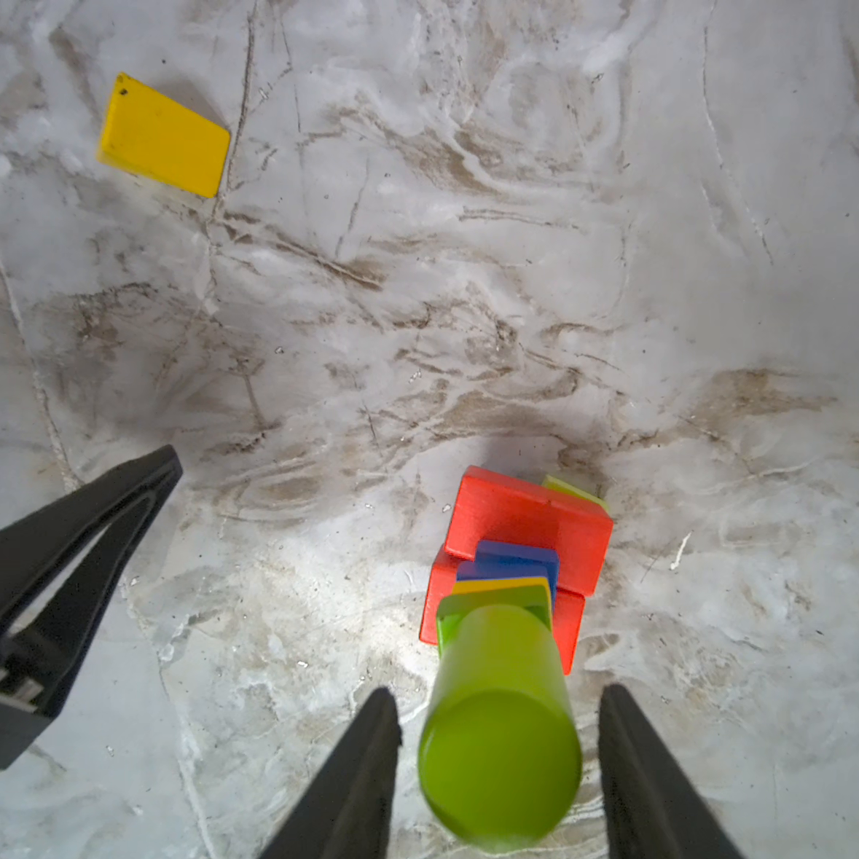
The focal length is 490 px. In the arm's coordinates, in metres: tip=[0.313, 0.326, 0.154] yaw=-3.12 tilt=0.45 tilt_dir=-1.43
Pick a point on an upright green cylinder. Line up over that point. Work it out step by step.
Upright green cylinder: at (500, 756)
Spot straight below the gripper: (493, 712)
Gap right in the image ≈ 0.002 m
Gap up in the image ≈ -0.003 m
Image right, in the arm's axes = (cos(yaw), sin(yaw)) = (cos(-3.12), sin(-3.12)) = (-1.000, -0.022)
Image up, in the arm's axes = (-sin(yaw), cos(yaw)) = (0.022, -1.000)
Move = gap right · image right + gap up · image up = 0.002 · (-1.000, -0.022) + (-0.003) · (0.022, -1.000) = (-0.002, 0.003) m
New position = tip + move = (0.313, 0.326) + (-0.002, 0.003) = (0.311, 0.329) m
Length of the move = √((-0.002)² + 0.003²) = 0.004 m
Lined up already (within 0.02 m)? 0.004 < 0.02, so yes
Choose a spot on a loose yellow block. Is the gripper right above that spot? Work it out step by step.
Loose yellow block: at (162, 137)
Spot straight below the gripper: (493, 712)
Gap right in the image ≈ -0.145 m
Gap up in the image ≈ 0.165 m
Image right, in the arm's axes = (cos(yaw), sin(yaw)) = (cos(-3.12), sin(-3.12)) = (-1.000, -0.022)
Image up, in the arm's axes = (-sin(yaw), cos(yaw)) = (0.022, -1.000)
Move = gap right · image right + gap up · image up = -0.145 · (-1.000, -0.022) + 0.165 · (0.022, -1.000) = (0.149, -0.162) m
New position = tip + move = (0.313, 0.326) + (0.149, -0.162) = (0.462, 0.164) m
Length of the move = √(0.149² + (-0.162)²) = 0.220 m
Lined up (within 0.02 m)? 0.220 ≥ 0.02, so no
